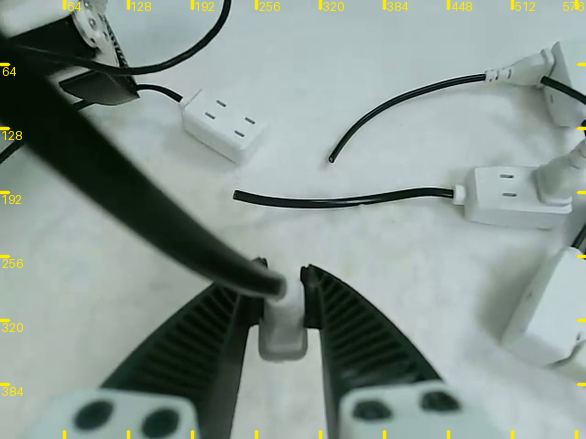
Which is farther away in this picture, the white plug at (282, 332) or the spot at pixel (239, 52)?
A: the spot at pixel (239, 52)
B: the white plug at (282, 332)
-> A
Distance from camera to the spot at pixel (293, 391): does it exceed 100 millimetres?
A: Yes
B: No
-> A
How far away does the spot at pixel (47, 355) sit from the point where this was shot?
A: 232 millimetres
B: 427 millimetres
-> A
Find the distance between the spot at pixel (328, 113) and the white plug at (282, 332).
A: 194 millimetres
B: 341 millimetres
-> A
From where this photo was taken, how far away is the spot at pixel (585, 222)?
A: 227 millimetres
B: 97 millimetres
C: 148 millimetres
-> A
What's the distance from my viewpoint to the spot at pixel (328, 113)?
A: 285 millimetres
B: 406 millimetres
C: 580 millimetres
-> A
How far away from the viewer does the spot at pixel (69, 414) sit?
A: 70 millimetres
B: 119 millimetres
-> A
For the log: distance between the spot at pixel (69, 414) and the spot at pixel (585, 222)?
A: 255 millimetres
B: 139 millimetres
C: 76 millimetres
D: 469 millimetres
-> A
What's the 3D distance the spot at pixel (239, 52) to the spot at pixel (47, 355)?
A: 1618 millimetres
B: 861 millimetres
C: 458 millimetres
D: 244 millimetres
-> D
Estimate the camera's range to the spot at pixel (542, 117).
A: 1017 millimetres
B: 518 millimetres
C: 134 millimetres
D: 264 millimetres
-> D
